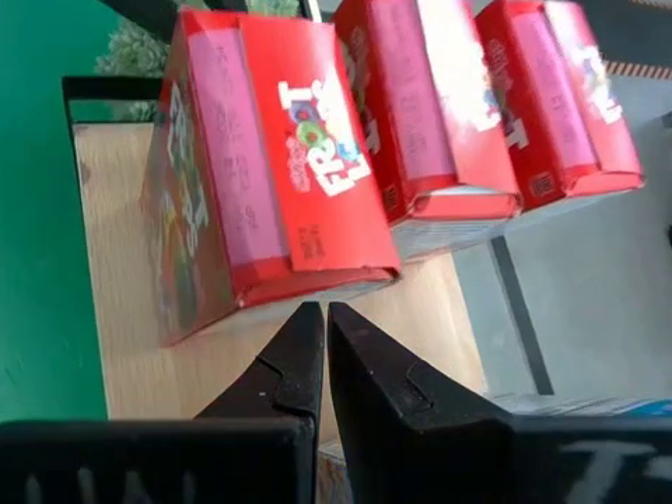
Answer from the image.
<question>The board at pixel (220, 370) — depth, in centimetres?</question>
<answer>20.1 centimetres.</answer>
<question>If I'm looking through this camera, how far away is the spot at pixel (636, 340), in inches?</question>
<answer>73.9 inches.</answer>
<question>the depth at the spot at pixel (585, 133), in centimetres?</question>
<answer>15.2 centimetres.</answer>
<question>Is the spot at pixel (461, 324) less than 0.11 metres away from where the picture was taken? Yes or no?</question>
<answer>No.</answer>
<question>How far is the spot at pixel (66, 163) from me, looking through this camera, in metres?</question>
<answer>0.328 metres.</answer>
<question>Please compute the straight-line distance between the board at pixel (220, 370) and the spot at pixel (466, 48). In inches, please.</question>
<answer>6.2 inches.</answer>
